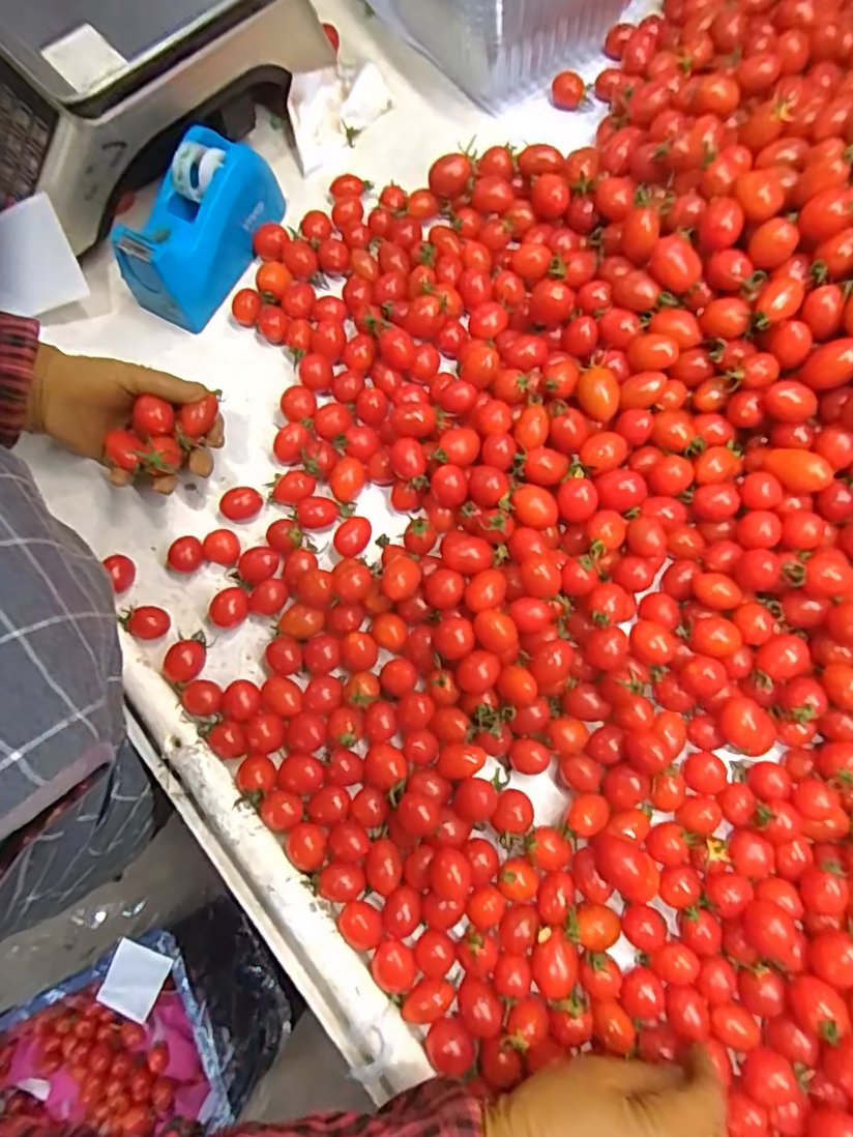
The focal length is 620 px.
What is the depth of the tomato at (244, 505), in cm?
45.6
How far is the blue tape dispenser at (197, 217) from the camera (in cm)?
48.4
